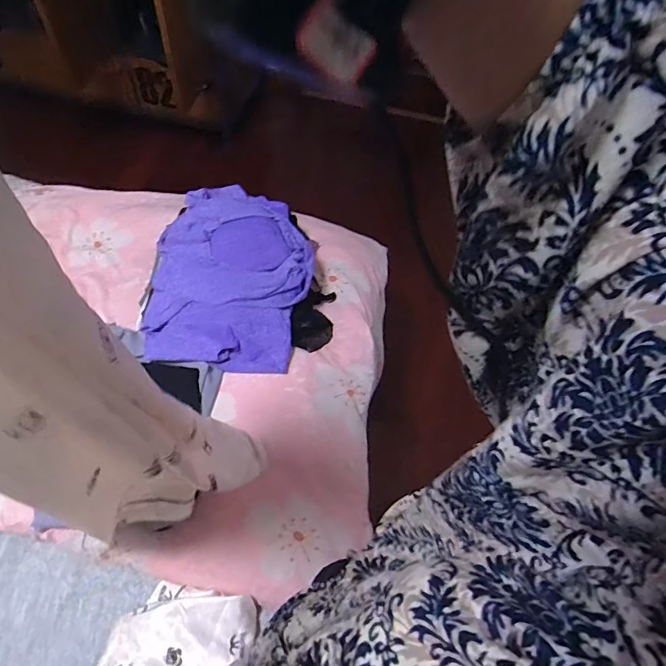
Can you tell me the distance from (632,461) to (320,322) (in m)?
0.785

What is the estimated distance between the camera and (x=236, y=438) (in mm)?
766

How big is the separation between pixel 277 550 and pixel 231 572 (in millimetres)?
82

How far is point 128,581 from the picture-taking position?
79.0 centimetres

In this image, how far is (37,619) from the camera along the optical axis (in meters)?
0.758

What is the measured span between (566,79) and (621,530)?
0.205m

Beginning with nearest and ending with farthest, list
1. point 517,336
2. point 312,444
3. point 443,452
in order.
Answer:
point 517,336 < point 312,444 < point 443,452

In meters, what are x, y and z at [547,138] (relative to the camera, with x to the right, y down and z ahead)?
(0.079, -0.072, 0.171)

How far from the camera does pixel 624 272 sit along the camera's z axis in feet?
0.646

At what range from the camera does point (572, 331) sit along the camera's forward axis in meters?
0.242

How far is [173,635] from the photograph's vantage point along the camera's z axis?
0.718 m

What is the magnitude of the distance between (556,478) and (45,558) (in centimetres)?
89.1

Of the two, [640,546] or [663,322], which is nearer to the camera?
[663,322]

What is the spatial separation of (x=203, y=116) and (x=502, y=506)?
7.675 ft

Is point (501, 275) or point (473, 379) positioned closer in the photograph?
point (501, 275)

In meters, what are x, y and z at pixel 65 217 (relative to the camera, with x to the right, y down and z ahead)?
(-0.679, -0.293, 1.175)

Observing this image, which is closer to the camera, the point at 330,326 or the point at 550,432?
the point at 550,432

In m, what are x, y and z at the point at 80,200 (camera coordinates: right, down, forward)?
(-0.651, -0.343, 1.194)

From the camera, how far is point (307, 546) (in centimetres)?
80.0

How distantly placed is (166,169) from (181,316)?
1922 millimetres

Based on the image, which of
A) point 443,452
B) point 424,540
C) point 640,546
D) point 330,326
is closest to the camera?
point 640,546

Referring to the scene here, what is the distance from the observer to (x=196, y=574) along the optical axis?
2.513 ft

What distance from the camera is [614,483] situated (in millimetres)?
221
